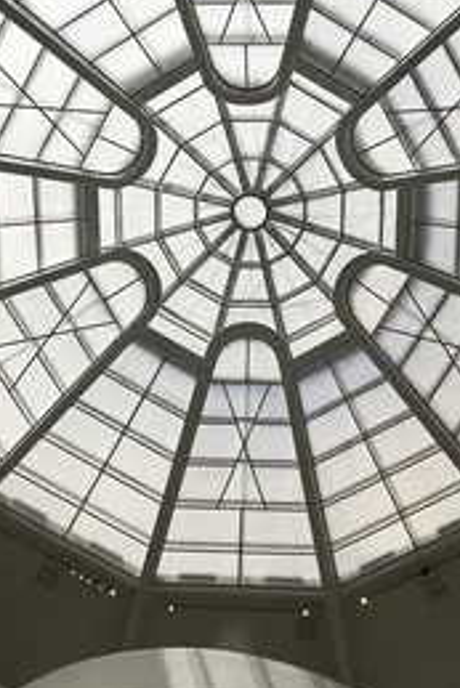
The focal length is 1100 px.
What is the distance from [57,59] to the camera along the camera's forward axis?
62.6 ft

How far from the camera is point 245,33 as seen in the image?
19117 mm

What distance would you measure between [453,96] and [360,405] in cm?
656

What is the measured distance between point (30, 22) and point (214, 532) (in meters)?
10.9

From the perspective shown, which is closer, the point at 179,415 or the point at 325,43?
the point at 325,43

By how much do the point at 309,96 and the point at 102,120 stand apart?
3751mm

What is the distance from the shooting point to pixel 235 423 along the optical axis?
2298cm

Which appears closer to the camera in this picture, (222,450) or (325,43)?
(325,43)

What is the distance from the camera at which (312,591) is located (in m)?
22.7

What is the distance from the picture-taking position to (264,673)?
18249 millimetres

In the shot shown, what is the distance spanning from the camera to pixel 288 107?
791 inches

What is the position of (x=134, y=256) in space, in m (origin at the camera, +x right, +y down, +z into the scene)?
(-1.83, -1.66, 21.20)

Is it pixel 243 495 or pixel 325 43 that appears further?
pixel 243 495

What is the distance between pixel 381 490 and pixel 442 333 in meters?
3.59

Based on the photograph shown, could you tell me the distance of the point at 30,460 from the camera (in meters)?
22.3

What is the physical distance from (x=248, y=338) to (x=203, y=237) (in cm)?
224

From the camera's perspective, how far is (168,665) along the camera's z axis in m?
18.2

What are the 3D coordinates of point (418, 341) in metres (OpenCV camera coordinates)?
(3.72, -0.04, 21.63)

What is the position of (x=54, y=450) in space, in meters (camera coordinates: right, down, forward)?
(-3.58, 2.18, 22.44)

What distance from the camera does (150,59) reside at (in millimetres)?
19347

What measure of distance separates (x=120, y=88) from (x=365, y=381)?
748 cm
